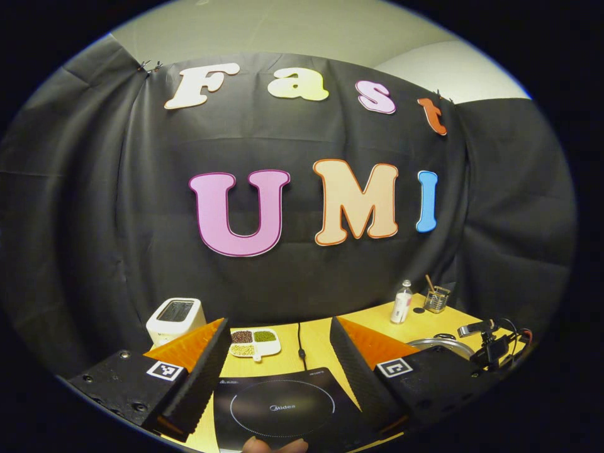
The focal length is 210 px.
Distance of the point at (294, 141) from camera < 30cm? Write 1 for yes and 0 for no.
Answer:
0
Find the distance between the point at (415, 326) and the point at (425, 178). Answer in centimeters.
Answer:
64.3cm
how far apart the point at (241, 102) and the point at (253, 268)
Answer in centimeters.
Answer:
62.6cm
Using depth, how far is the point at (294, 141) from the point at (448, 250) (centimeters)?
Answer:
91.5cm
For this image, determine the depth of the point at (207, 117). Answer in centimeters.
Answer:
51.1cm
